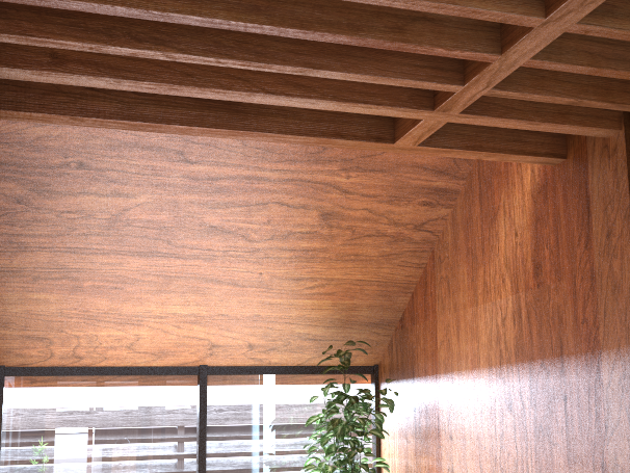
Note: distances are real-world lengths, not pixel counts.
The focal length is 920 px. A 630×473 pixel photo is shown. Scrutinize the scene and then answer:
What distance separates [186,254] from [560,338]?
2155 mm

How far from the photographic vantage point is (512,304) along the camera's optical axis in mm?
4436

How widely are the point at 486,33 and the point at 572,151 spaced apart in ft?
4.15

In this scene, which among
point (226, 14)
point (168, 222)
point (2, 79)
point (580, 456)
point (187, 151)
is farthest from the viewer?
point (168, 222)

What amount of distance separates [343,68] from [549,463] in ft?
6.83

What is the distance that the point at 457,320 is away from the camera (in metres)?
5.04

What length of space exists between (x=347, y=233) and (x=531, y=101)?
188 centimetres

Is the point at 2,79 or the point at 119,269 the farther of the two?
the point at 119,269

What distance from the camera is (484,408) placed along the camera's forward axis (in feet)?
15.3

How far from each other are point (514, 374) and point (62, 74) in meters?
2.51

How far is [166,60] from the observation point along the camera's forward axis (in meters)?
3.15

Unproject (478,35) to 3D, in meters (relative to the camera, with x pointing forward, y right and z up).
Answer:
(2.87, 0.51, 0.63)

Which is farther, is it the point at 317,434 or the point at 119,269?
the point at 317,434

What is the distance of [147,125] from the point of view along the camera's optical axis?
3.55 metres

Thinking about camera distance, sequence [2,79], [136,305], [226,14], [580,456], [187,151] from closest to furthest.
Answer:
[226,14], [2,79], [580,456], [187,151], [136,305]

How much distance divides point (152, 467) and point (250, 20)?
3801 mm

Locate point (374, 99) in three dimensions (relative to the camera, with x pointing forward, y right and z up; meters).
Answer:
(3.33, 0.22, 0.50)

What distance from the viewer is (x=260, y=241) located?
5151 mm

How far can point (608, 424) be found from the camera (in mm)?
3594

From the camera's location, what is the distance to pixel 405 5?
2536mm

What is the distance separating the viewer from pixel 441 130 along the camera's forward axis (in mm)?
3860

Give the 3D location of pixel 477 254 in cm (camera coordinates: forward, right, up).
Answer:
(484, 86, -9)

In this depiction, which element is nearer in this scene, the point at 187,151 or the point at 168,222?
the point at 187,151
